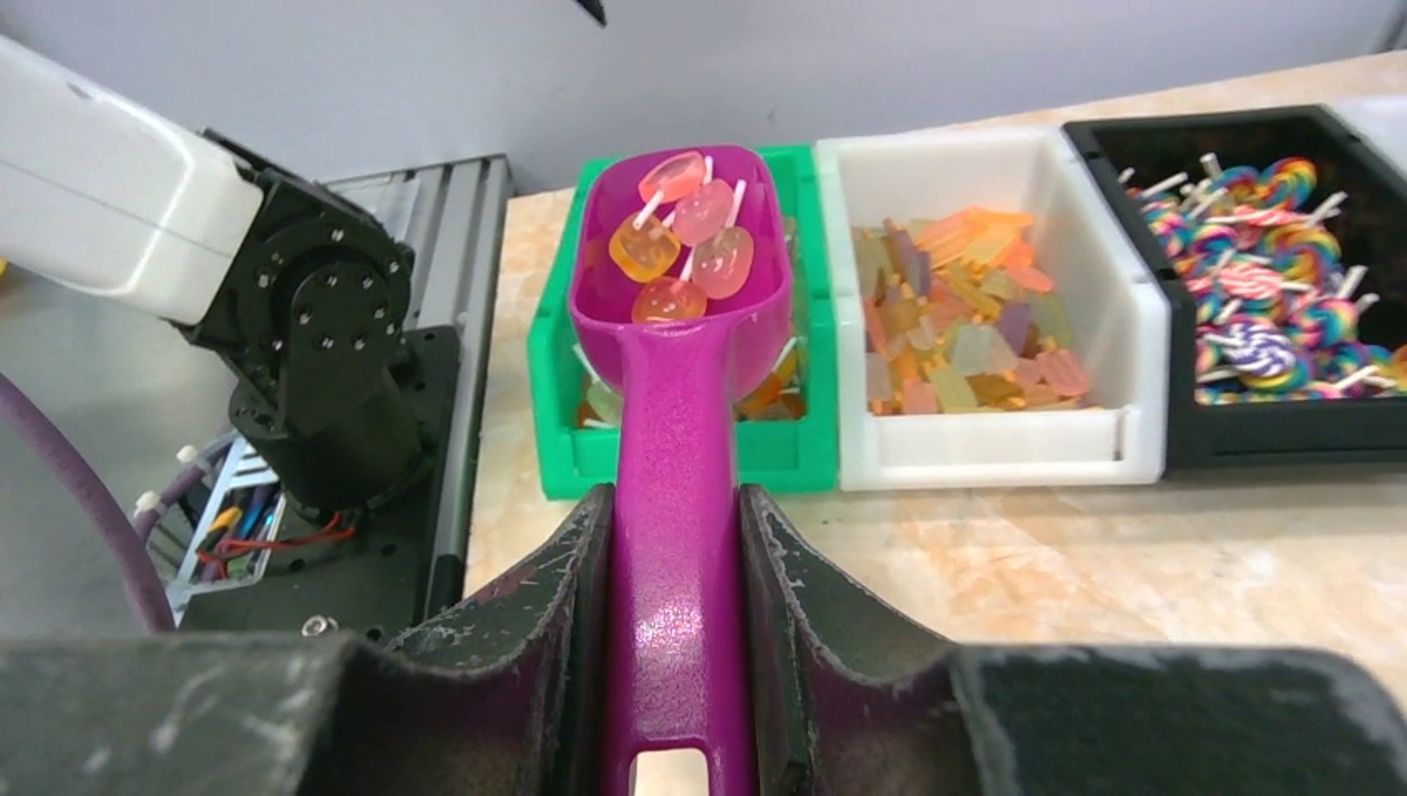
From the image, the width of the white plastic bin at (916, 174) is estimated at 4.7 inches.
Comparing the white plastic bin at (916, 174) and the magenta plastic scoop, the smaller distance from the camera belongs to the magenta plastic scoop.
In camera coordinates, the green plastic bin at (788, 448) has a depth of 11.1 inches.
